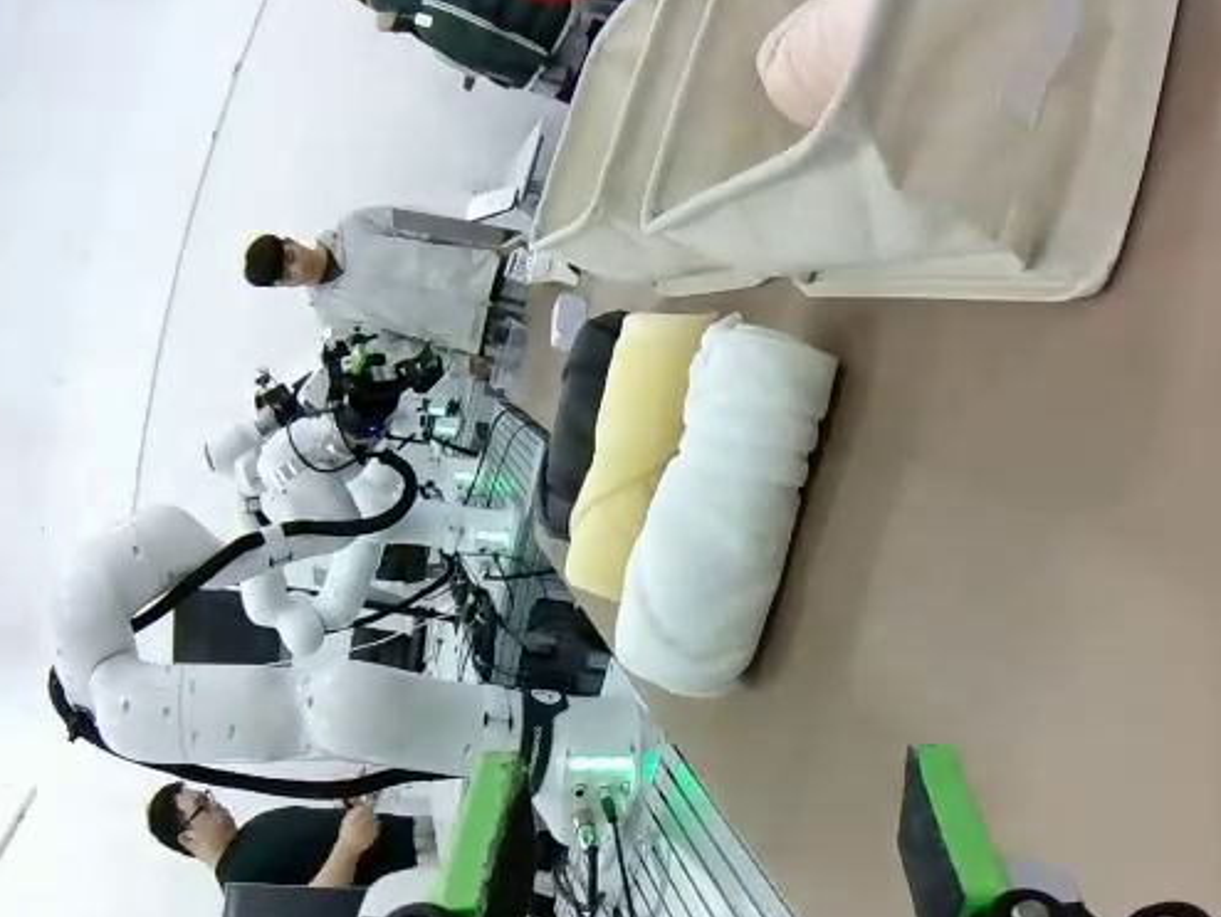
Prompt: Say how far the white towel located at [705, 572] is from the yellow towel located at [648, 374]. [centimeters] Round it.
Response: 21 cm

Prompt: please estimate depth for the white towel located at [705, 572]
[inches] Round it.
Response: 19 in

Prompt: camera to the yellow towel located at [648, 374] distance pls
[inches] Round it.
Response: 25 in

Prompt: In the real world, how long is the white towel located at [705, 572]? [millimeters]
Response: 203 mm

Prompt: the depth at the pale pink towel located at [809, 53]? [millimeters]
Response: 427 mm

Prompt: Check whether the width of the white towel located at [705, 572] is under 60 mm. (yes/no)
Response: No

